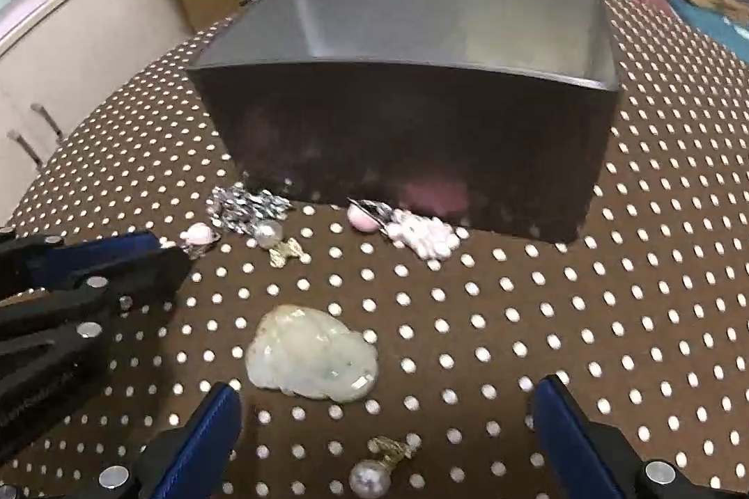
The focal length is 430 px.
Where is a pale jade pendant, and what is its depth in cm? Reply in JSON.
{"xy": [312, 358], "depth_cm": 13.1}
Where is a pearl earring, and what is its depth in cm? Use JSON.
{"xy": [370, 477], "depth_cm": 11.1}
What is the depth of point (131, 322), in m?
0.162
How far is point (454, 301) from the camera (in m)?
0.146
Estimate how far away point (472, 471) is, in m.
0.116
